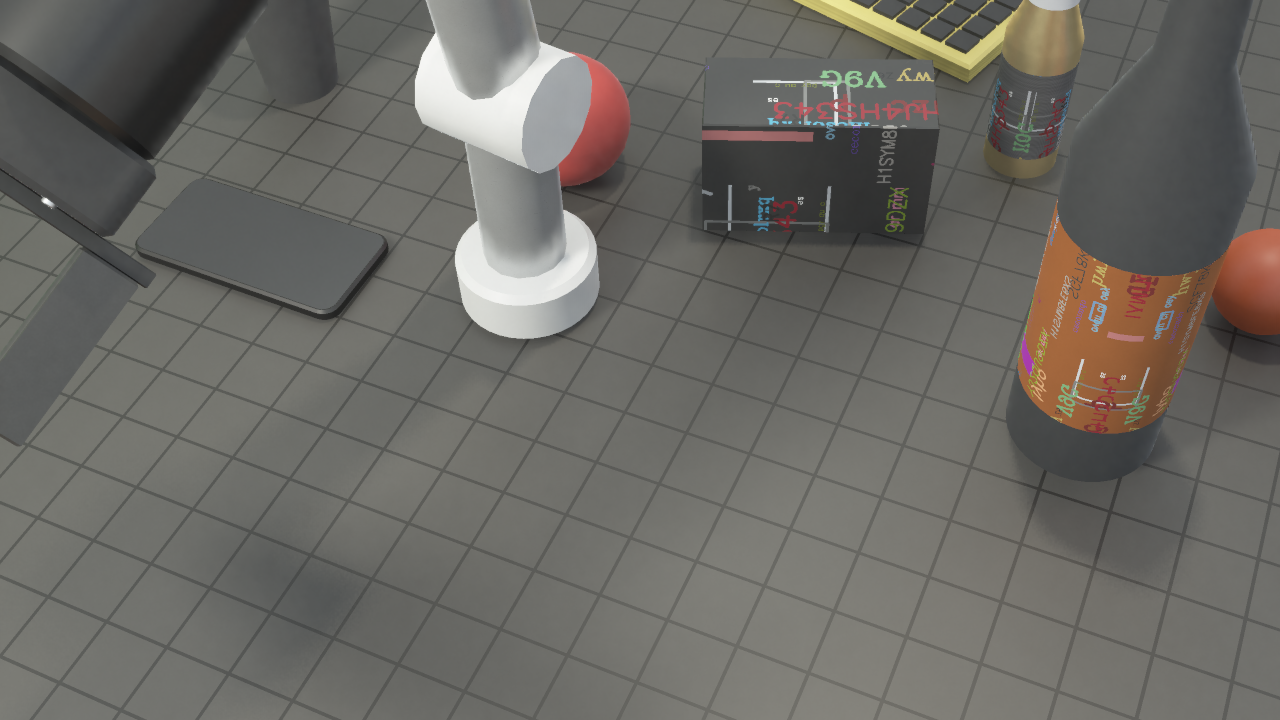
Now find how far the phone located at (x=263, y=248) is from the box located at (x=818, y=144). Measure in inches.

12.8

Under 10 inches from the camera, the spot at pixel (x=1193, y=271)?

No.

Work out how far the phone located at (x=263, y=248) is from the camera's viewpoint. Measure in inches.

33.8

